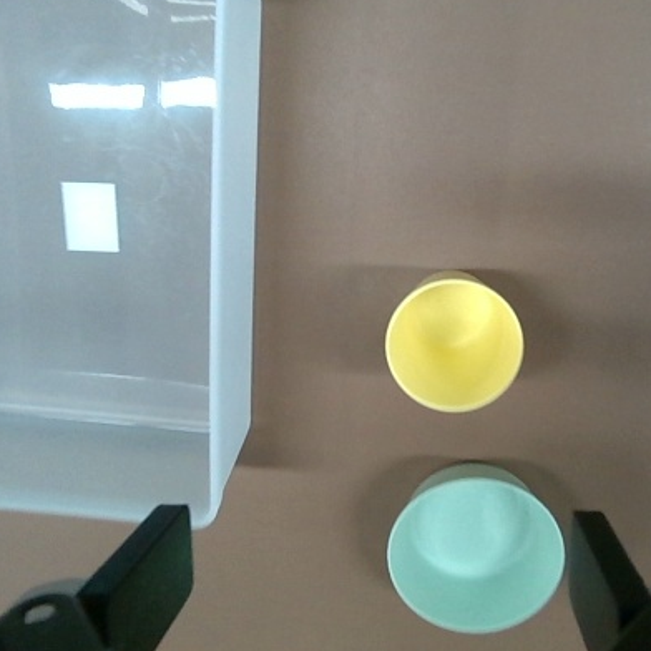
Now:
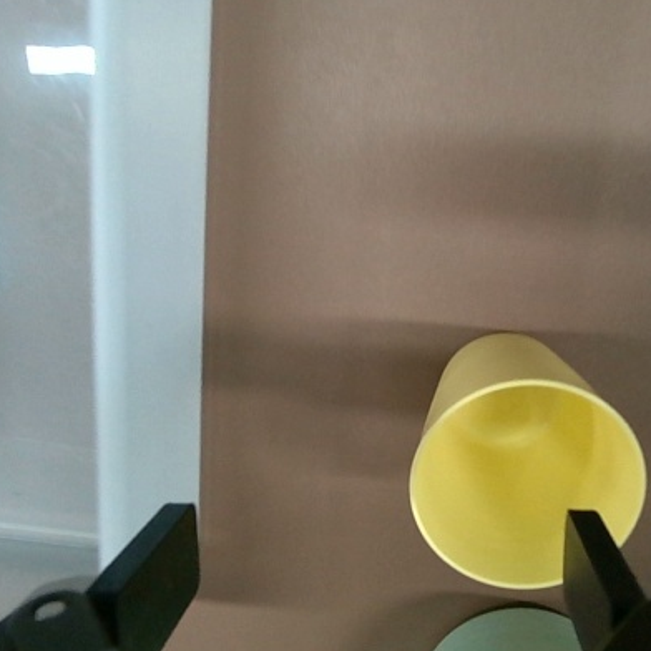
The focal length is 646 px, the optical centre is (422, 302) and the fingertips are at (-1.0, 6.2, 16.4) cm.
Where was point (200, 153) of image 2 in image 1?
[253, 159]
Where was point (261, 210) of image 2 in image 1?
[290, 194]
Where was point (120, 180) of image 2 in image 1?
[224, 174]
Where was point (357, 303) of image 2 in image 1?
[355, 253]
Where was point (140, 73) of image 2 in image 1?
[231, 115]
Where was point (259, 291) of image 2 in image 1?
[289, 246]
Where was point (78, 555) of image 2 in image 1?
[189, 438]
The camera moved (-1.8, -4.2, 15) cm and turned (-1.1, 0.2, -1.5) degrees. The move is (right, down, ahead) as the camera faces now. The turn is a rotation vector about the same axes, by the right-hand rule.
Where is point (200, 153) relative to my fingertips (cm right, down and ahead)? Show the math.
In image 1: (253, 159)
Lens distortion: small
Corrected for the turn = (253, 159) rotated by (1.1, -0.2, 1.5) degrees = (254, 141)
Shift in x = 254 - 200 = 54 px
Pixels from centre = 254 - 422 = -168 px
Depth = (focal length * move right - pixels from centre * move ahead) / shift = (646 * (-1.8) - (-168) * 15) / 54 = (-1162.8 - (-2520)) / 54 = 1357.2 / 54 = 25.1 cm
Right of the camera = (x - centre x) * depth / focal length = (200 - 422) * 25.1 / 646 = -8.6 cm
Down from the camera = (y - centre y) * depth / focal length = (153 - 302) * 25.1 / 646 = -5.8 cm
Offset = (right, down, depth) - fingertips = (-8.6, -5.8, 25.1) - (-1.0, 6.2, 16.4) = (-7.6, -12.0, 8.7) cm
Between the fingers? no
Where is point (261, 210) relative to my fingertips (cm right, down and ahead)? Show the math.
In image 1: (290, 194)
Lens distortion: small
Corrected for the turn = (290, 194) rotated by (1.1, -0.2, 1.5) degrees = (290, 178)
Shift in y = 178 - 210 = -32 px
Pixels from centre = 178 - 302 = -124 px
Depth = (focal length * move down - pixels from centre * move ahead) / shift = (646 * (-4.2) - (-124) * 15) / (-32) = (-2713.2 - (-1860)) / (-32) = -853.2 / (-32) = 26.7 cm
Right of the camera = (x - centre x) * depth / focal length = (261 - 422) * 26.7 / 646 = -6.7 cm
Down from the camera = (y - centre y) * depth / focal length = (210 - 302) * 26.7 / 646 = -3.8 cm
Offset = (right, down, depth) - fingertips = (-6.7, -3.8, 26.7) - (-1.0, 6.2, 16.4) = (-5.7, -10.0, 10.3) cm
Between the fingers? no
